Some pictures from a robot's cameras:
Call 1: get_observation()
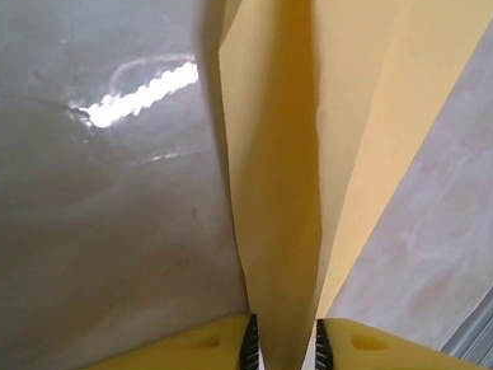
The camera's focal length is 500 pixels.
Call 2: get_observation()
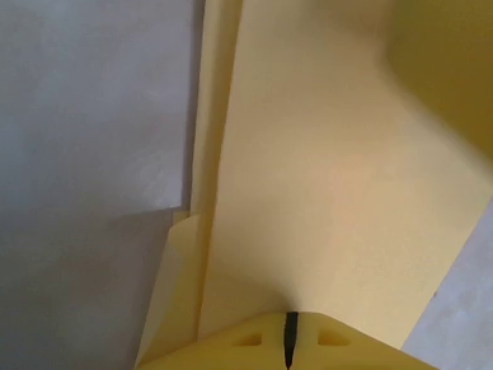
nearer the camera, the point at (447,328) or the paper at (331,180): paper at (331,180)
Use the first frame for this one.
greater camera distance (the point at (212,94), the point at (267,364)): point at (267,364)
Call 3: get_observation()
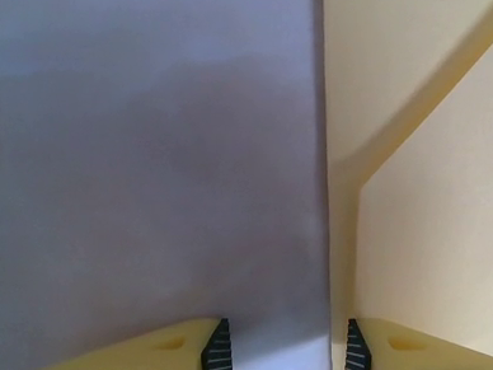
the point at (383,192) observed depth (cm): 9.0
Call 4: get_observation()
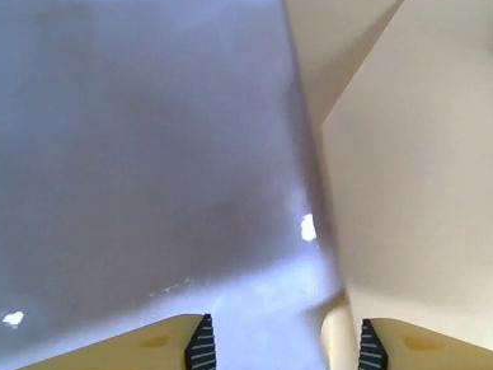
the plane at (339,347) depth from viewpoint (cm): 12.6
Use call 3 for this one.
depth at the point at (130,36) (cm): 7.2
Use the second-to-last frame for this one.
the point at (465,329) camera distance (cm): 10.9
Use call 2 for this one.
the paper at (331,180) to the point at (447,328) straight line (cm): 6.5
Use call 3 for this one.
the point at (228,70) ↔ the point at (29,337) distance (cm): 5.4
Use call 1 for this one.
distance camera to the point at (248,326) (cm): 8.8
